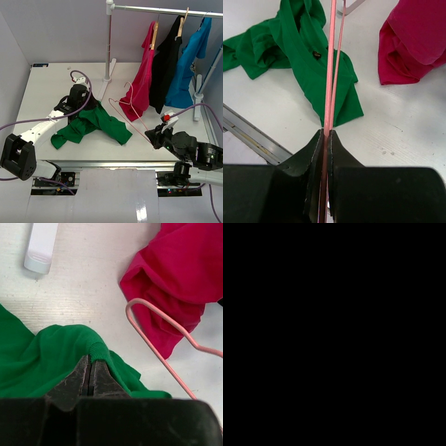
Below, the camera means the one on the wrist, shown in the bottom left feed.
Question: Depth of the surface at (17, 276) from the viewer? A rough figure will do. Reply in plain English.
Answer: Measured from the camera, the surface at (17, 276) is 26 cm away.

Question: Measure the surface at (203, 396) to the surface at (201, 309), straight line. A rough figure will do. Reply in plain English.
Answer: Measured in 3D, the distance from the surface at (203, 396) to the surface at (201, 309) is 17 cm.

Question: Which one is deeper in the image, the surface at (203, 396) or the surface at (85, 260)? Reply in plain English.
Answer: Between the surface at (85, 260) and the surface at (203, 396), the more distant from the lens is the surface at (203, 396).

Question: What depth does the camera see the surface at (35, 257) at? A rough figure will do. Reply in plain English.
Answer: Seen from the camera, the surface at (35, 257) lies at a depth of 25 cm.

